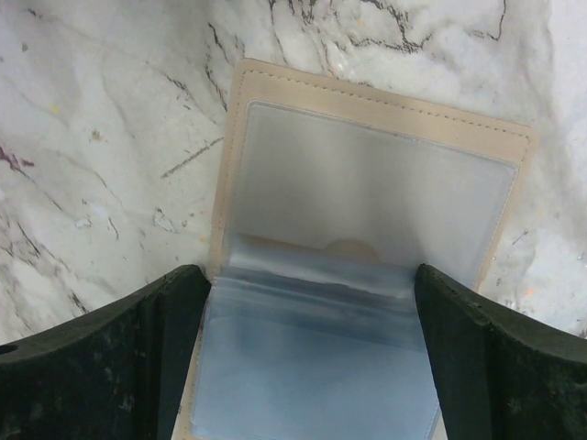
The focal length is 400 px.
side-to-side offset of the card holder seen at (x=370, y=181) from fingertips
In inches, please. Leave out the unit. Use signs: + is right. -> +0.9
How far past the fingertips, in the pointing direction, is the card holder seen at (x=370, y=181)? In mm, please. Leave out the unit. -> 22
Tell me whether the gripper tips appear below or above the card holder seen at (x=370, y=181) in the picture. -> below
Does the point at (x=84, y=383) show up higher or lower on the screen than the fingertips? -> lower
